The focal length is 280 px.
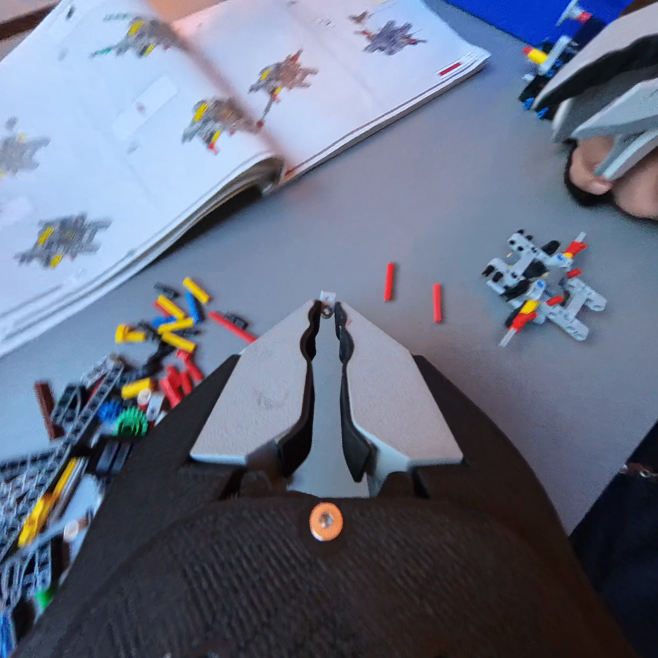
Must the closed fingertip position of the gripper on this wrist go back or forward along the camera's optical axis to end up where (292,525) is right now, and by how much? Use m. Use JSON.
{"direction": "back", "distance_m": 0.103}

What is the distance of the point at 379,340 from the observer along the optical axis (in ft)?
0.34

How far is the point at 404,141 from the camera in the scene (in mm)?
253

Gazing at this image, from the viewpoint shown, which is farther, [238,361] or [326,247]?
[326,247]

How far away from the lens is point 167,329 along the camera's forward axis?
19.1 centimetres

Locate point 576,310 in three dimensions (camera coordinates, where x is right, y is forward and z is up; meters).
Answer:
(0.186, 0.207, 0.014)

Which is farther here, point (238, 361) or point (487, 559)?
point (238, 361)

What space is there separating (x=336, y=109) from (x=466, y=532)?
1.004 feet

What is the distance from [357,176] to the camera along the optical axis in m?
0.24

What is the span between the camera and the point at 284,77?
0.819 ft

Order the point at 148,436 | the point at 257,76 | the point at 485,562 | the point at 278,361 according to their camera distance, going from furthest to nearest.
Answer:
the point at 257,76 > the point at 278,361 > the point at 148,436 > the point at 485,562

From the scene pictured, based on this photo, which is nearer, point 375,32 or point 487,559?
point 487,559

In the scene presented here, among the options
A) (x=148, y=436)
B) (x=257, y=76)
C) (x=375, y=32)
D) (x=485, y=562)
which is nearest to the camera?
(x=485, y=562)

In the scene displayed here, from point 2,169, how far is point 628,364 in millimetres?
507

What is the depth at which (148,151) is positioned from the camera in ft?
0.65

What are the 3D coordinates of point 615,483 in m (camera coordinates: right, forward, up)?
(0.241, 0.232, -0.130)

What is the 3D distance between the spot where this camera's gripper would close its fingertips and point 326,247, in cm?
8.5

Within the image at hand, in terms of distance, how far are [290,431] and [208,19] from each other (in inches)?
14.94

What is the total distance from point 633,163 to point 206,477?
27.4 cm

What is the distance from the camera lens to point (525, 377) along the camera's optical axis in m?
0.21

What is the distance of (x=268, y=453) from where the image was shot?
6.6 cm

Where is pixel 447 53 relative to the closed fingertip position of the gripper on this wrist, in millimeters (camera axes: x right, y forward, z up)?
(120, 125, 262)

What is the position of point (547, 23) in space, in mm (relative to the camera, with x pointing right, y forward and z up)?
(219, 277, 307)

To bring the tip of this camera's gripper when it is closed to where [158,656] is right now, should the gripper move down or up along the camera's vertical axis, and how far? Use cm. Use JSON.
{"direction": "down", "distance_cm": 5.8}

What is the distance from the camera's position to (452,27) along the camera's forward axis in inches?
11.55

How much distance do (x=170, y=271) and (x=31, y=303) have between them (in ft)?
0.29

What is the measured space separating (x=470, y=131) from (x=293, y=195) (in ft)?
0.61
